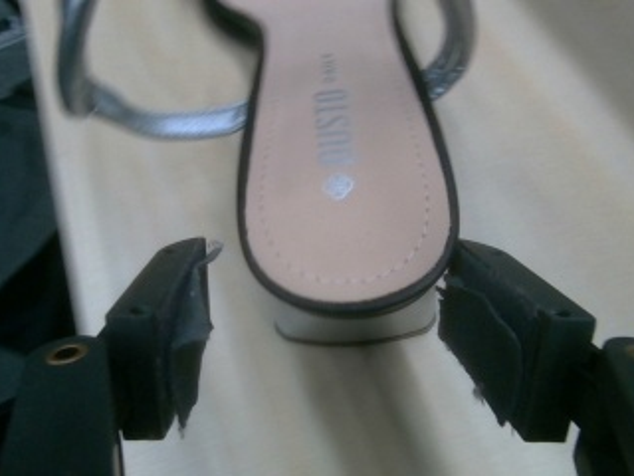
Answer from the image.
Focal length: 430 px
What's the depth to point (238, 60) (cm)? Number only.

18.6

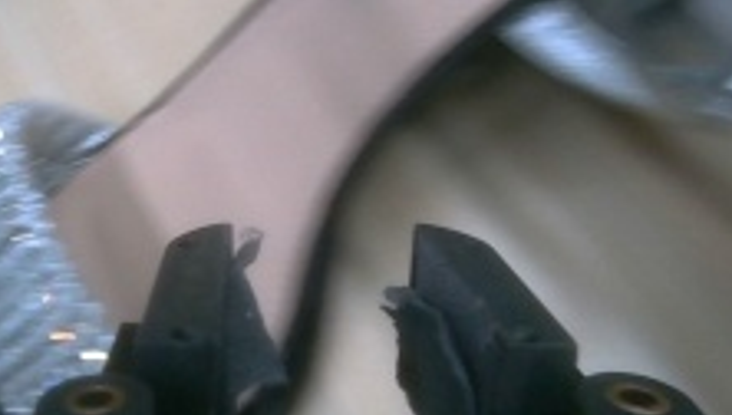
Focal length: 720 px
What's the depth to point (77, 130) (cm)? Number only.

19.0

